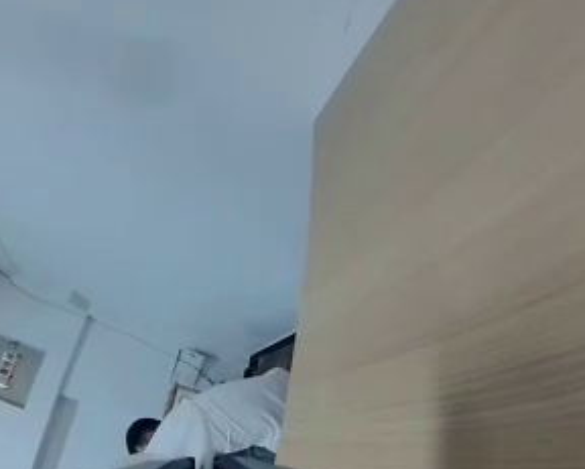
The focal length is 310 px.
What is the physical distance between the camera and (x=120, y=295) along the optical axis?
1764mm

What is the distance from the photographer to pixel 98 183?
1.05 meters

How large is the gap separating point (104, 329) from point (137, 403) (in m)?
0.64

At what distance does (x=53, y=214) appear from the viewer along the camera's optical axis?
1.18 m

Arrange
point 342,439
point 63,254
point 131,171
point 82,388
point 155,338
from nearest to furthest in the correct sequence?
point 342,439 → point 131,171 → point 63,254 → point 82,388 → point 155,338

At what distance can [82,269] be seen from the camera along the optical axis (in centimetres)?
154.9

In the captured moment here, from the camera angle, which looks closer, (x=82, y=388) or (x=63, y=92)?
(x=63, y=92)

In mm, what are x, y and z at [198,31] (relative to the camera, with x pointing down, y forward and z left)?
(-488, 672, 192)

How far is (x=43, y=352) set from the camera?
5.489 ft

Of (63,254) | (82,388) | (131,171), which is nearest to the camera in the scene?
(131,171)

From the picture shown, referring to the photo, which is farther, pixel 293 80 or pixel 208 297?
pixel 208 297

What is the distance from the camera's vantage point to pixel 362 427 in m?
0.28

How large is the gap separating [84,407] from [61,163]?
5.901 ft

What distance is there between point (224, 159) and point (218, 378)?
1953 mm

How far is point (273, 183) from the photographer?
1.03 m

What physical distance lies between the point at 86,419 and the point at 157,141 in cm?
205.0

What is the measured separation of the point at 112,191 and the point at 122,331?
150.5 cm

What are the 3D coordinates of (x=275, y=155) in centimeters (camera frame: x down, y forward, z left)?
(-23.8, 94.8, 4.7)

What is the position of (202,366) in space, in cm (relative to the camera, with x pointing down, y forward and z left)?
(105.4, 223.9, 70.2)

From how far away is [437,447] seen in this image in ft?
0.67

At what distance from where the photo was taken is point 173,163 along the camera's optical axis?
983 mm

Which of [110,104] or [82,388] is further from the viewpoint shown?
[82,388]

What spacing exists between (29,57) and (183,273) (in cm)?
113.8
